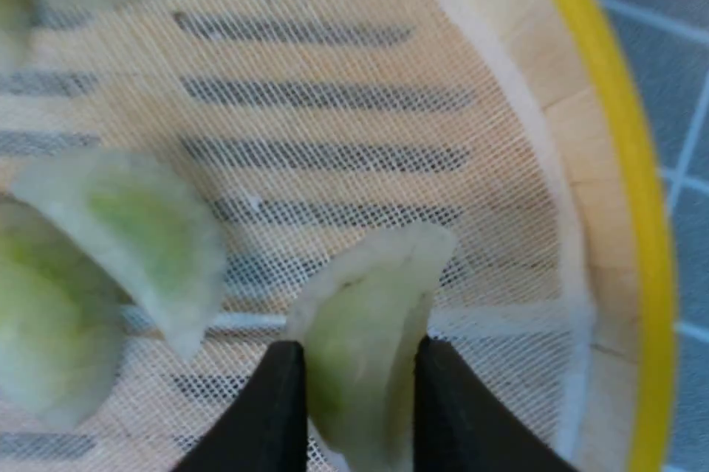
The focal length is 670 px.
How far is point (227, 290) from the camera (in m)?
0.152
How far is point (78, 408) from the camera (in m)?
0.146
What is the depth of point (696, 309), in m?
0.182
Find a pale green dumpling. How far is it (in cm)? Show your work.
Location: (109, 194)
Edge pixels: (103, 267), (185, 183)
Size in pixels = sqrt((185 - 103)**2 + (267 - 183)**2) = 117 px
Physical size ~ 2.5 cm
Distance from the camera = focal length * physical size / size in pixels = 670 * 2.5 / 117 = 14.3 cm
